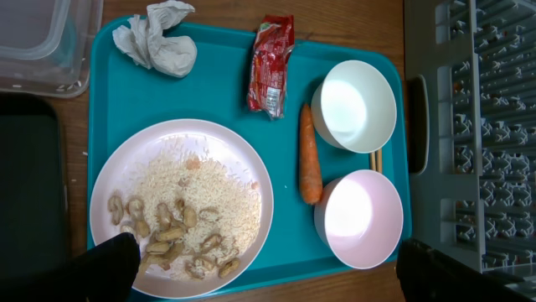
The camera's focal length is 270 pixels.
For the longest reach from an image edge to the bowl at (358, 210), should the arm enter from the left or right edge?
Left
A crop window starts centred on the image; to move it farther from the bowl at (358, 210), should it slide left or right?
Left
